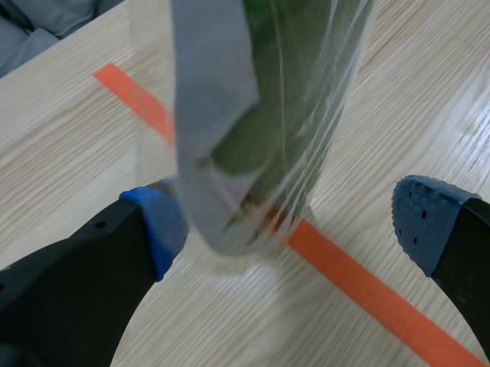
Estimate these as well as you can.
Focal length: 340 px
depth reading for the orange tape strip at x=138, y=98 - 27.6 cm
